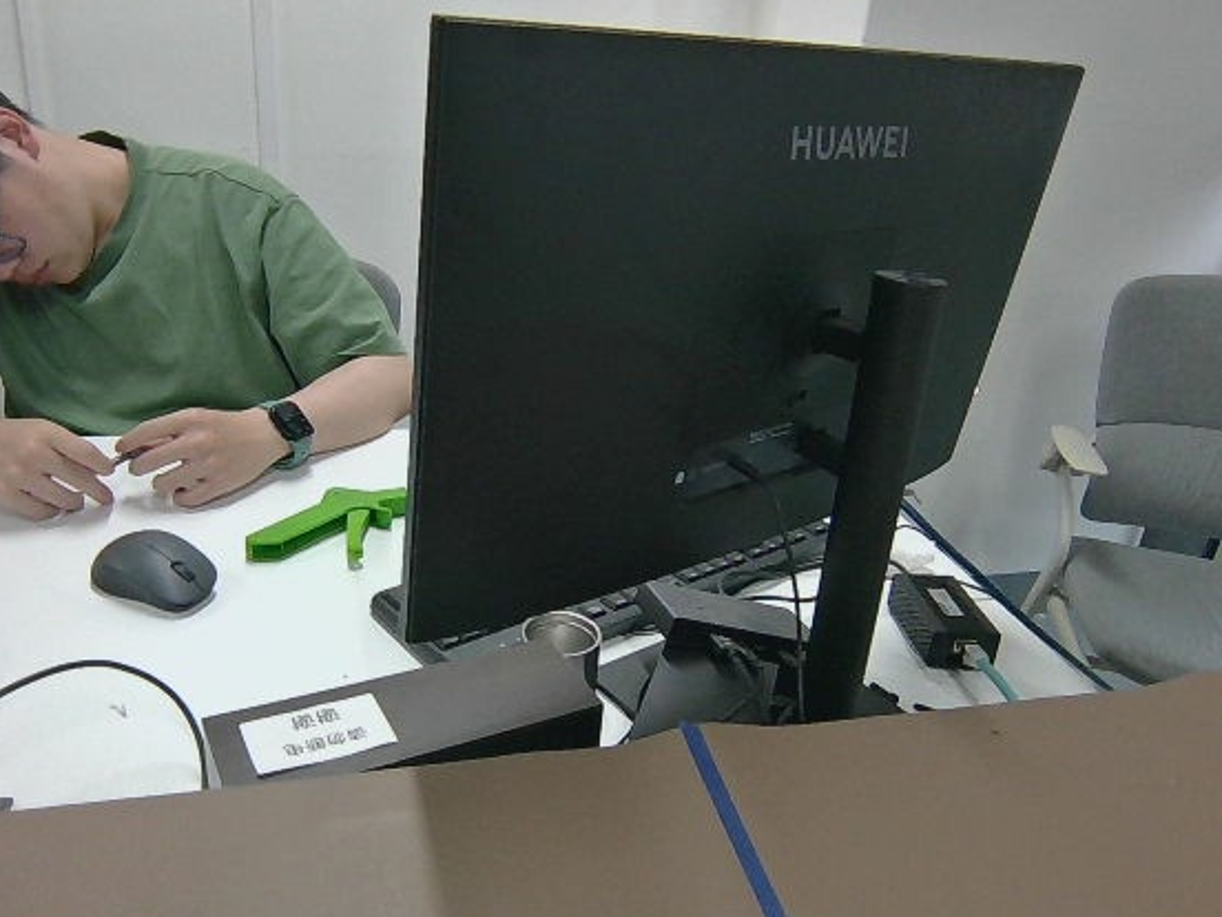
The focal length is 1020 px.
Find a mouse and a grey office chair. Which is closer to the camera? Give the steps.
Mouse: pixel (153, 568), depth ≈ 81.3 cm
Grey office chair: pixel (1192, 450), depth ≈ 169.8 cm
Comparison: 81.3 < 169.8
Closer to the camera: mouse
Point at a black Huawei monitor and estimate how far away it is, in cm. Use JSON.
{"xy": [713, 317], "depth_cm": 57.3}
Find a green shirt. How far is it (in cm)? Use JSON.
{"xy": [118, 271], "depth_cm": 114.6}
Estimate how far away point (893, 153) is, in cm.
60.8
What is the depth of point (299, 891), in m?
0.446
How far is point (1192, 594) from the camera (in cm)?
159.1
